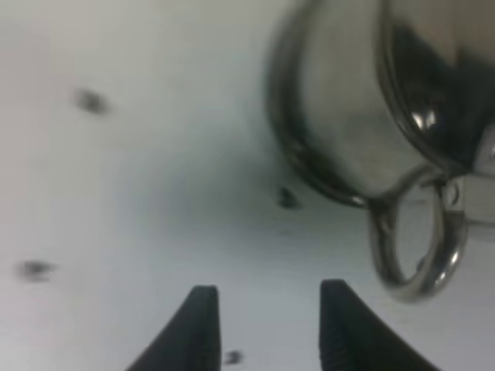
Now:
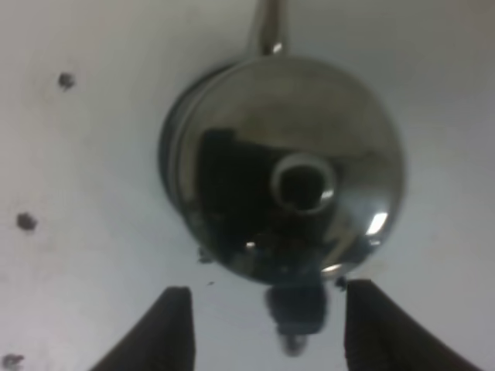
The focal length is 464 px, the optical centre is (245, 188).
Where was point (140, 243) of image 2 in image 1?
[206, 169]
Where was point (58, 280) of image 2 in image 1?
[99, 188]
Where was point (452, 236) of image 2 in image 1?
out of view
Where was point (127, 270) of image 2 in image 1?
[183, 198]
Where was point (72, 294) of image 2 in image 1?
[111, 208]
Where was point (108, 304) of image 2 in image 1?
[151, 232]
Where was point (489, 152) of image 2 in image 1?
out of view
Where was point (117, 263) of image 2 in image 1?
[173, 186]
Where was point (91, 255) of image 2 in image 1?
[147, 168]
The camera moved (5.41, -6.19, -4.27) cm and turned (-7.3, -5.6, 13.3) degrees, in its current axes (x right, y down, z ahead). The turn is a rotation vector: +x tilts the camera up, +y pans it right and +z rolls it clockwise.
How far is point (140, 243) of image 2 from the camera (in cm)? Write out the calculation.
In image 1: (206, 169)
Lens distortion: small
Without the rotation = (206, 169) rotated by (7.3, 5.6, -13.3) degrees = (241, 114)
Parallax in y = 114 - 243 = -129 px
Pixels from centre = 114 - 188 = -74 px
Depth = (focal length * move down - pixels from centre * move ahead) / parallax = (464 * (-6.19) - (-74) * (-4.27)) / (-129) = (-2872.16 - 315.98) / (-129) = -3188.14 / (-129) = 24.7 cm
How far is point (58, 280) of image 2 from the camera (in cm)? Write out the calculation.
In image 1: (99, 188)
Lens distortion: small
Without the rotation = (99, 188) rotated by (7.3, 5.6, -13.3) degrees = (144, 158)
Parallax in y = 158 - 280 = -122 px
Pixels from centre = 158 - 188 = -30 px
Depth = (focal length * move down - pixels from centre * move ahead) / parallax = (464 * (-6.19) - (-30) * (-4.27)) / (-122) = (-2872.16 - 128.1) / (-122) = -3000.26 / (-122) = 24.6 cm
